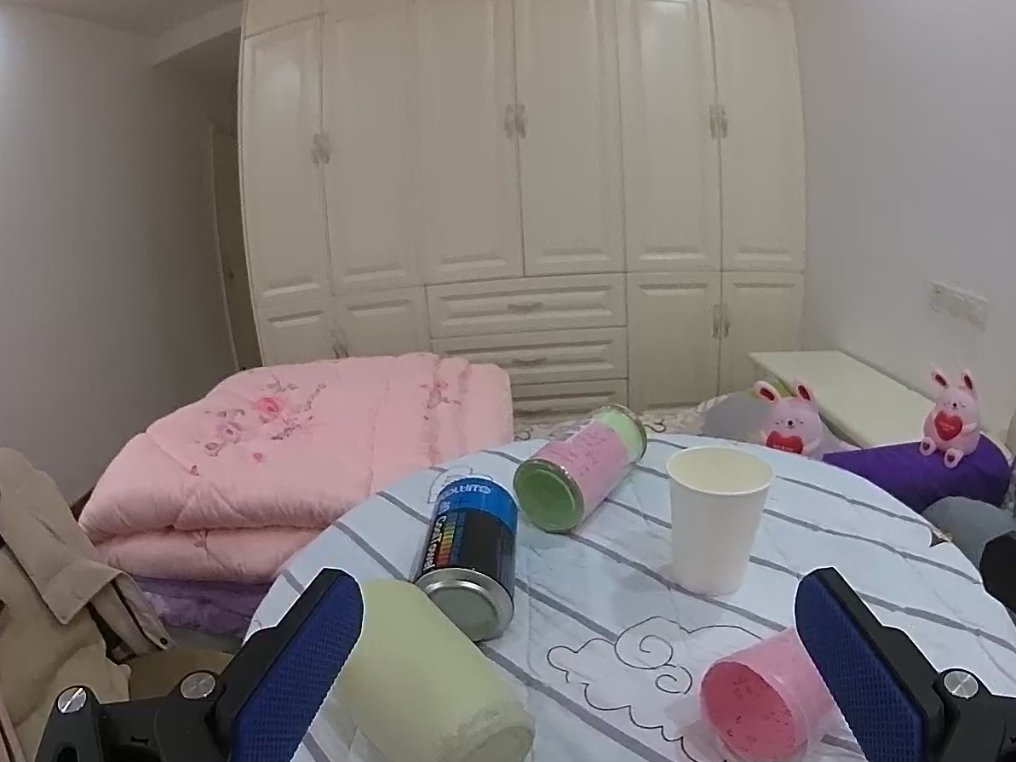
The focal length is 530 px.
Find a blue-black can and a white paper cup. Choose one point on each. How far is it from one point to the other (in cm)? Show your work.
Blue-black can: at (466, 570), depth ≈ 29.2 cm
White paper cup: at (712, 539), depth ≈ 32.1 cm
Difference across the image ≈ 15.1 cm
Depth difference = 32.1 − 29.2 = 2.9 cm
Total distance = √(difference across the image² + depth difference²) = √(15.1² + 2.9²) = 15.4 cm
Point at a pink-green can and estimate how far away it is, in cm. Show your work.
Pixel: (570, 478)
Edges: (555, 441), (608, 494)
Apparent span = √((608 − 555)² + (494 − 441)²) = 75 px
Real span ≈ 6.2 cm
Distance = focal length × real span / apparent span = 530 × 6.2 / 75 = 43.8 cm
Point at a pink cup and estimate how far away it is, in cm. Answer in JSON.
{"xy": [764, 696], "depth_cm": 20.4}
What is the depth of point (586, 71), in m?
1.698
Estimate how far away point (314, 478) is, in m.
0.852
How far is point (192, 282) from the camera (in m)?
2.686
